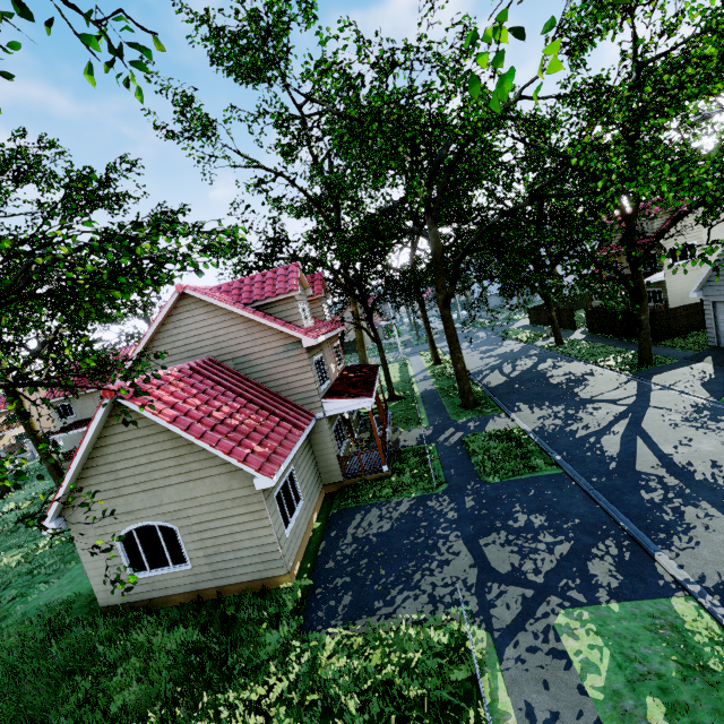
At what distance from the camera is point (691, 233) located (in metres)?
27.7

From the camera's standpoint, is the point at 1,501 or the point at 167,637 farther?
the point at 1,501

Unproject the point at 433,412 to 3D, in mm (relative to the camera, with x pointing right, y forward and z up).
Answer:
(4335, 21844, -3038)

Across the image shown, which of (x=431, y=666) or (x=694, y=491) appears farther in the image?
(x=694, y=491)

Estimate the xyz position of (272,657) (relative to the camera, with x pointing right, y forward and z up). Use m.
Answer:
(-2.07, 8.34, -6.81)

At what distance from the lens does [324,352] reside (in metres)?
17.1

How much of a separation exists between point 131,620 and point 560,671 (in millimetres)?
10710

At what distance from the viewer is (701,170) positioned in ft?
22.1

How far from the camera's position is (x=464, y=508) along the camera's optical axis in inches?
461

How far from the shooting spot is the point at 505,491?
12070 millimetres

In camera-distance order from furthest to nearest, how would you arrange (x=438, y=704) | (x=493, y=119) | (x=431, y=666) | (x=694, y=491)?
1. (x=493, y=119)
2. (x=694, y=491)
3. (x=431, y=666)
4. (x=438, y=704)

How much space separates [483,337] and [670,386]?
28.5 m

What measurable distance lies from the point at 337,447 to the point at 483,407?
31.8ft

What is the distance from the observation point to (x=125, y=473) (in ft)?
33.0

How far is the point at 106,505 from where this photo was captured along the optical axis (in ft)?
33.7

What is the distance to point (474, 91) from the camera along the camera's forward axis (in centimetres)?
262

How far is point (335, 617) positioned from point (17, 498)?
30954 mm

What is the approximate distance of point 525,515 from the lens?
35.0ft

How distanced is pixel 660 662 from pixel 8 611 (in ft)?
61.4

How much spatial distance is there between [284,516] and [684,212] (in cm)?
2170

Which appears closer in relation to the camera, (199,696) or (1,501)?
(199,696)

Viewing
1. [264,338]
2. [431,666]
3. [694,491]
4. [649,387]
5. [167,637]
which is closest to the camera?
[431,666]

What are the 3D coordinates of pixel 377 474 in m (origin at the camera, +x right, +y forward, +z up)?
(0.62, 14.77, -4.59)
